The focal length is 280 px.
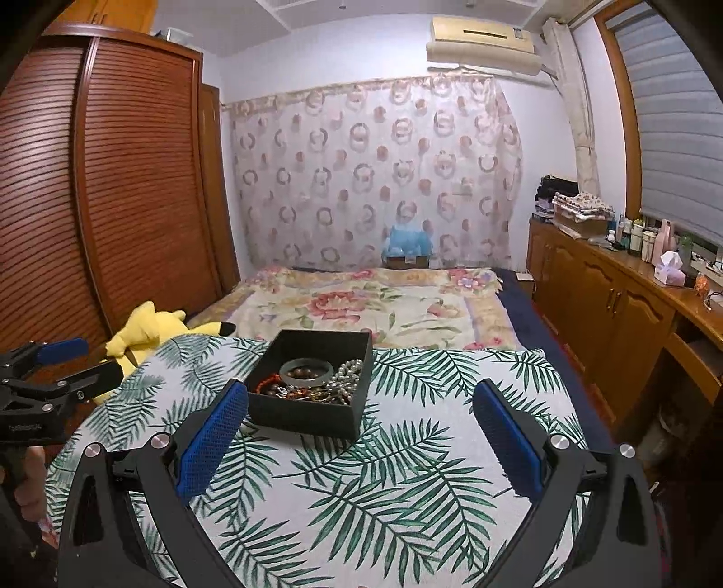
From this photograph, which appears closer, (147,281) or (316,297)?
(147,281)

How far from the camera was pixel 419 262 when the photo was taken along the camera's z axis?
1948 mm

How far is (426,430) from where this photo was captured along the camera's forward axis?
0.271m

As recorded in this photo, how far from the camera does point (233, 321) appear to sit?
1.058 metres

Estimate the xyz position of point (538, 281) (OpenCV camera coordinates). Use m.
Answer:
(1.333, -0.175, 1.768)

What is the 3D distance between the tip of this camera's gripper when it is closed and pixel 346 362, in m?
0.240

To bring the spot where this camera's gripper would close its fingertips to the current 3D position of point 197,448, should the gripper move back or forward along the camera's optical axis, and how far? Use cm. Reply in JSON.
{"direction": "back", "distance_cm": 6.2}

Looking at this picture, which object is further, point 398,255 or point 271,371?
point 398,255

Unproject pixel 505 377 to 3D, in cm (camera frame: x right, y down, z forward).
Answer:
(19.3, 9.6, 32.4)

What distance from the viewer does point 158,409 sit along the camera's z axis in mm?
305

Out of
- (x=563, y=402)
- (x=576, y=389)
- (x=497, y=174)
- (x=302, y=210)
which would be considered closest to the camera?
(x=563, y=402)

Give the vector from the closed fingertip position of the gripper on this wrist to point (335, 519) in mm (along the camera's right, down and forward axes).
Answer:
(-22, 149, 59)

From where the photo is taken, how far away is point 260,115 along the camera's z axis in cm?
181.1

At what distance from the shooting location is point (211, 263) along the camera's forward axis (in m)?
1.332

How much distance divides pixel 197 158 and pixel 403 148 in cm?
141.6

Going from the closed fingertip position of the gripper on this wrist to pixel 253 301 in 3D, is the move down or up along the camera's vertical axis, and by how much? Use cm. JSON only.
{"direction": "up", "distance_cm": 5.6}

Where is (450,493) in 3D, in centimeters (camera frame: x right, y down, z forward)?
(8.2, 17.0, 20.0)

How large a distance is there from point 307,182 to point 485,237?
1440 mm

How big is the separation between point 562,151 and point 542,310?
1295 mm

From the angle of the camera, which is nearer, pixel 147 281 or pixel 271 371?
pixel 271 371

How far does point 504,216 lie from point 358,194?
1137 mm

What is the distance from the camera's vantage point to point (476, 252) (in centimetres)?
200.1

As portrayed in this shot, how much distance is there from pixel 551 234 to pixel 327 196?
167.9 cm

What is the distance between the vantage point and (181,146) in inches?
38.43

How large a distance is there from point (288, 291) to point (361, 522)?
4.223ft

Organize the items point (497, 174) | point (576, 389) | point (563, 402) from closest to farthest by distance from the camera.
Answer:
point (563, 402), point (576, 389), point (497, 174)

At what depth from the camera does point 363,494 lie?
0.211 metres
